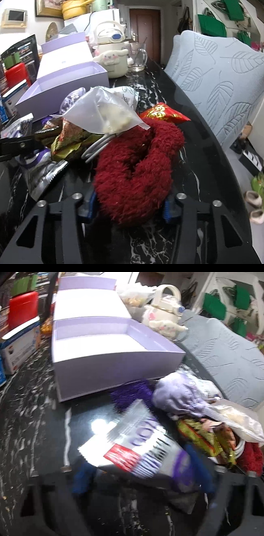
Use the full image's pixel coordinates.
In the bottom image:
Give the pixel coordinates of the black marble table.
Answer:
(24, 414)

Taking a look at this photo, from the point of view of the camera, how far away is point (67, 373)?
12.4 centimetres

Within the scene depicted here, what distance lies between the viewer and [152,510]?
0.09 meters

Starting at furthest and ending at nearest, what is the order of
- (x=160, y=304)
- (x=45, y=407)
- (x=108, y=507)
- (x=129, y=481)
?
(x=160, y=304)
(x=45, y=407)
(x=129, y=481)
(x=108, y=507)

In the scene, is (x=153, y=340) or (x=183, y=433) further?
(x=153, y=340)

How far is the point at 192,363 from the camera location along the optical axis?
0.34 m

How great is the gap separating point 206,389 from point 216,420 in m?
0.06

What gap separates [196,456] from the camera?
3.27 inches

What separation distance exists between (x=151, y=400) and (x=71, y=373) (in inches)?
4.52

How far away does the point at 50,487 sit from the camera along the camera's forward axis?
0.178 feet

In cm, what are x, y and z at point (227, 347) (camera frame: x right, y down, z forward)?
(39.5, -24.6, 37.0)

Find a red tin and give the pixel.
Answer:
(22, 308)

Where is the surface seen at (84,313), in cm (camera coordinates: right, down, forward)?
(-12.7, -23.5, 24.7)

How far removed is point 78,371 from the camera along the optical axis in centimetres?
13.1

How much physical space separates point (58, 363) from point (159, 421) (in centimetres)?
14.1

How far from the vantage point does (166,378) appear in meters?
0.16

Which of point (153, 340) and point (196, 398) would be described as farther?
point (153, 340)

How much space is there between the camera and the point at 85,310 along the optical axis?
0.824 feet

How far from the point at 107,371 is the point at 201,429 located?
0.429 feet

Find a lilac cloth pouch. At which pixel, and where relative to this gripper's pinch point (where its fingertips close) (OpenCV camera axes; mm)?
(179, 393), offset (46, -53, 13)

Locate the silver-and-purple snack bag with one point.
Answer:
(138, 446)

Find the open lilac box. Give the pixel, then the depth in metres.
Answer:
[118,367], 0.160 metres
